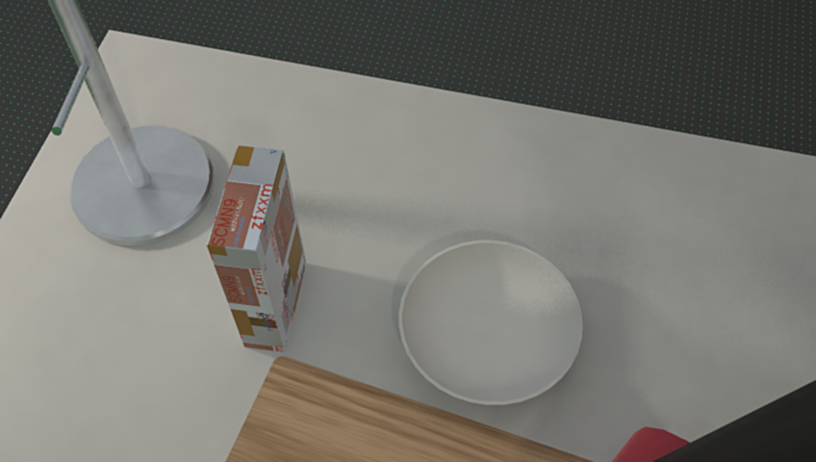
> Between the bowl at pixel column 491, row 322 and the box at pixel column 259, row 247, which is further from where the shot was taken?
The bowl.
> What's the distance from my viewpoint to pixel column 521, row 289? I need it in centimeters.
Approximately 82.6 centimetres.
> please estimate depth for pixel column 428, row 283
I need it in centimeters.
Approximately 81.5 centimetres.
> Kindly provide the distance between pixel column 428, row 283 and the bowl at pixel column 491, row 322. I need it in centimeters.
Approximately 6.6 centimetres.
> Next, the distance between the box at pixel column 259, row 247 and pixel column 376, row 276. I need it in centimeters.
Approximately 20.0 centimetres.
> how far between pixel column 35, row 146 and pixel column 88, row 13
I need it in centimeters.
Approximately 40.1 centimetres.
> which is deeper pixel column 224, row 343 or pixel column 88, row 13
Pixel column 88, row 13.
